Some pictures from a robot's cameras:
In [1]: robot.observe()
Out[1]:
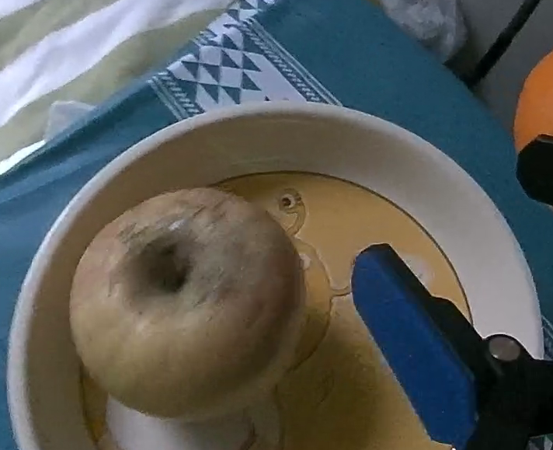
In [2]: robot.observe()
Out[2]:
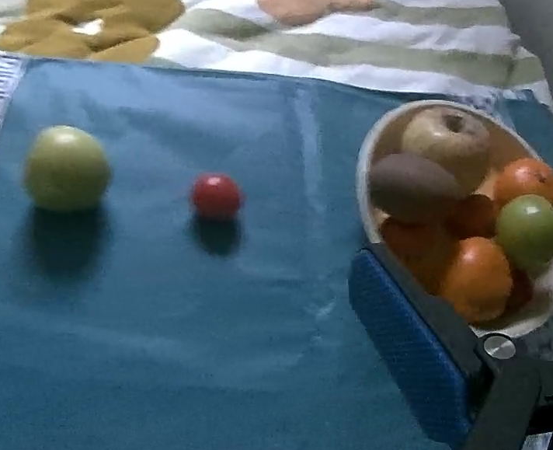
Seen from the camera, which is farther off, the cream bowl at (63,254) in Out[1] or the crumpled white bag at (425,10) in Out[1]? the crumpled white bag
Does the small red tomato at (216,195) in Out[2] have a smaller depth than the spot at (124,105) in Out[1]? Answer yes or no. no
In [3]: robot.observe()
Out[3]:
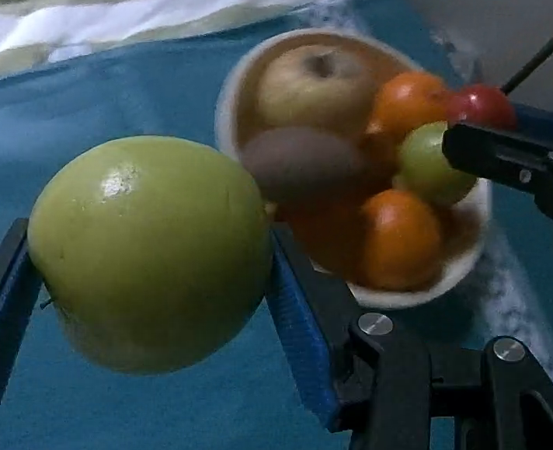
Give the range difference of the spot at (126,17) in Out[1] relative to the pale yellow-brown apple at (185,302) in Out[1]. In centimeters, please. around 33.4 cm
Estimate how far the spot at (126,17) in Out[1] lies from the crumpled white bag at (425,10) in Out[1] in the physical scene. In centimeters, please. around 47.5 cm
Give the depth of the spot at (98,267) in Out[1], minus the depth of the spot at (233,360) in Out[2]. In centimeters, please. -14.9 cm
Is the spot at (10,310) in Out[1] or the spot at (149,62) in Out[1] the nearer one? the spot at (10,310) in Out[1]
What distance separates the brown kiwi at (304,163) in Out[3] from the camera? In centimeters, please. around 23.2 cm
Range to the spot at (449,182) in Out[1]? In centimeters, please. around 19.8 cm
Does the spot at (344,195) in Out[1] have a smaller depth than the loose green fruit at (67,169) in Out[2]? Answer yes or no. yes
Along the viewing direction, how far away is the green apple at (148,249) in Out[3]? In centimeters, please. around 8.3 cm
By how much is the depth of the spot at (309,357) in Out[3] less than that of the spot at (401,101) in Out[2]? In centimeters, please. 34.0 cm
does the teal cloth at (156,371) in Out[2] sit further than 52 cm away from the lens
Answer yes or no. no
